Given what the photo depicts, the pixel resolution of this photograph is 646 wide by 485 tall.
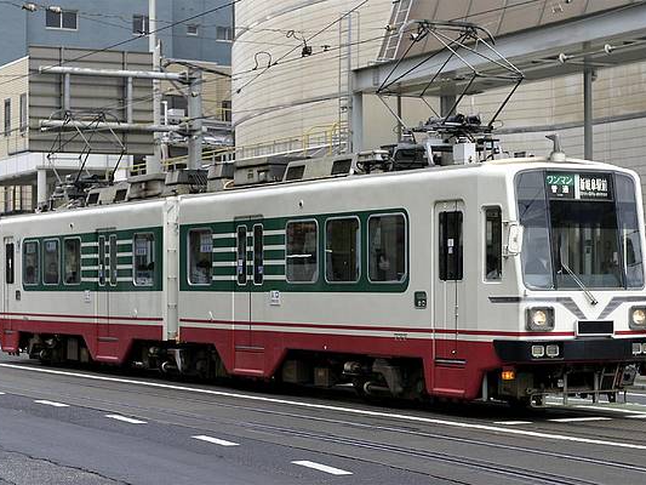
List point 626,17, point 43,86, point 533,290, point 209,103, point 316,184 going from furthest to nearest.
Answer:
point 209,103 > point 43,86 > point 626,17 > point 316,184 > point 533,290

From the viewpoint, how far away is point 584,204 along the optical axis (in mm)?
16865

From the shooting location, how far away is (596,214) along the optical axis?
16943 millimetres

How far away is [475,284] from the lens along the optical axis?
1651 cm

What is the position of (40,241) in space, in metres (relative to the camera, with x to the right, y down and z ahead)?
(-5.48, -0.01, 27.16)

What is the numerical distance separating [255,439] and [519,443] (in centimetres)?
273

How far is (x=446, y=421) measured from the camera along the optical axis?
645 inches

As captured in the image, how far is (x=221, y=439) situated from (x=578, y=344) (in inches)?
175

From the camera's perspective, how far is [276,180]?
20.8 m

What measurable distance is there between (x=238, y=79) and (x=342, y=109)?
13377 mm

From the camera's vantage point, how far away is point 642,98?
3229 centimetres

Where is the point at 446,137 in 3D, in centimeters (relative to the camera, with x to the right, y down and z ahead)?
(164, -139, 1860)

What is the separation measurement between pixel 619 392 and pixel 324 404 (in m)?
3.97

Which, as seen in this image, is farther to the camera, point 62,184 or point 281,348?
point 62,184

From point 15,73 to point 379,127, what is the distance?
2113cm

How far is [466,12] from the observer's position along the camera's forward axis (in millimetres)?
30912

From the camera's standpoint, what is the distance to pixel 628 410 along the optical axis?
1804 centimetres

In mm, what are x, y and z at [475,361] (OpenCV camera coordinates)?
(1786, 1396, 16354)

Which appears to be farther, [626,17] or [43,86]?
[43,86]

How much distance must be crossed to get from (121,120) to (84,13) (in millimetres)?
24942

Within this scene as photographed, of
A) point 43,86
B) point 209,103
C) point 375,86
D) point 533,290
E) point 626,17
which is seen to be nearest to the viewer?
point 533,290

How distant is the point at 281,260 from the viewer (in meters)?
19.9

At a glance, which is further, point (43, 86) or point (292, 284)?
point (43, 86)
